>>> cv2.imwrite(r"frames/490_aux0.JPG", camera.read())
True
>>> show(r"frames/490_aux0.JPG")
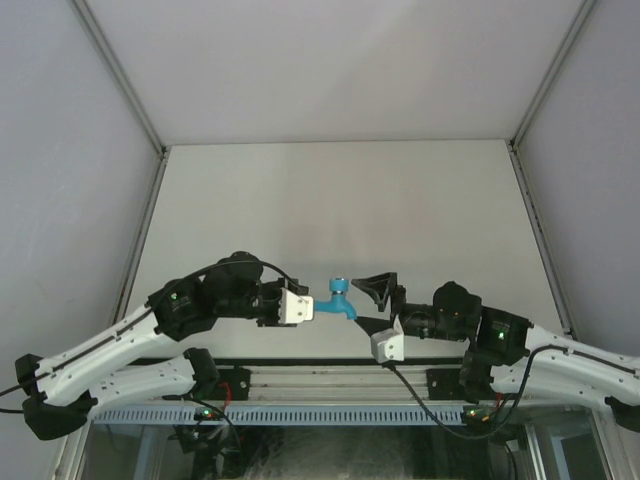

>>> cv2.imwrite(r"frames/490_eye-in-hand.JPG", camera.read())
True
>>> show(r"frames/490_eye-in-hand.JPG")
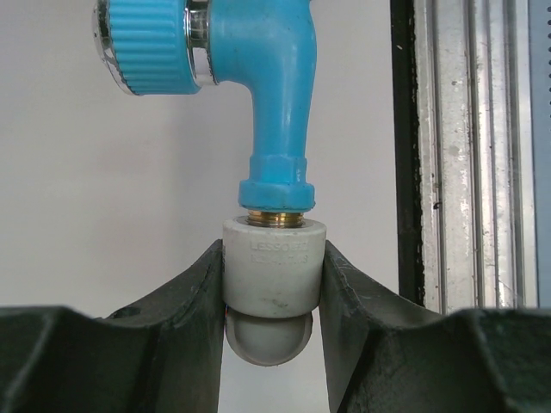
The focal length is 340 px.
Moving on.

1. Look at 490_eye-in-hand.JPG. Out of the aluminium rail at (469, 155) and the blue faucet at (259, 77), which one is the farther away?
aluminium rail
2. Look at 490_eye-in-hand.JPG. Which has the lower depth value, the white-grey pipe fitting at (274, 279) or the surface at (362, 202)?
white-grey pipe fitting at (274, 279)
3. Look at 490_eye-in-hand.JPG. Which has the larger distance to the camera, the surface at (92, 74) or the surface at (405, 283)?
surface at (92, 74)
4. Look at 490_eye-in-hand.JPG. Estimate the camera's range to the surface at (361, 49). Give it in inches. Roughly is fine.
13
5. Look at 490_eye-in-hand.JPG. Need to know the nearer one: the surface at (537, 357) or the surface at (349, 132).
surface at (537, 357)
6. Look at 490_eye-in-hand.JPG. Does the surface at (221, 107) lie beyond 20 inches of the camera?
No
